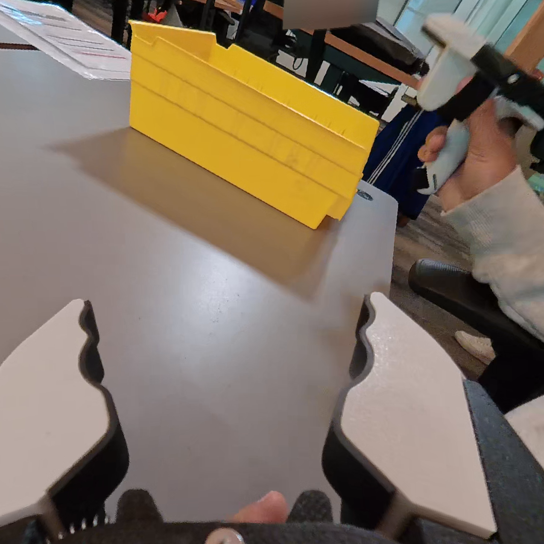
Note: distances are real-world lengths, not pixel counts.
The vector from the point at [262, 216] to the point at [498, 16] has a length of 6712 millimetres.
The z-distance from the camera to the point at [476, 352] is 1827 millimetres.
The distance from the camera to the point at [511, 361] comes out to 396 millimetres.
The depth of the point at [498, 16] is 5518 millimetres.
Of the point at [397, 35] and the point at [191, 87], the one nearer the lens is the point at [191, 87].
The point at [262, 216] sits 405 millimetres from the camera.
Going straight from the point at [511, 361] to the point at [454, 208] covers 175 millimetres.
